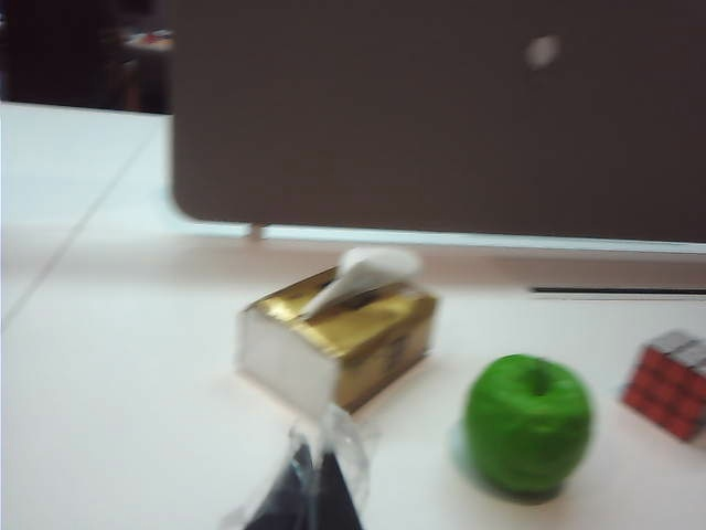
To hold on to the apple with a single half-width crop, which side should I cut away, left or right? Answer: left
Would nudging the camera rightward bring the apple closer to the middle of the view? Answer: yes
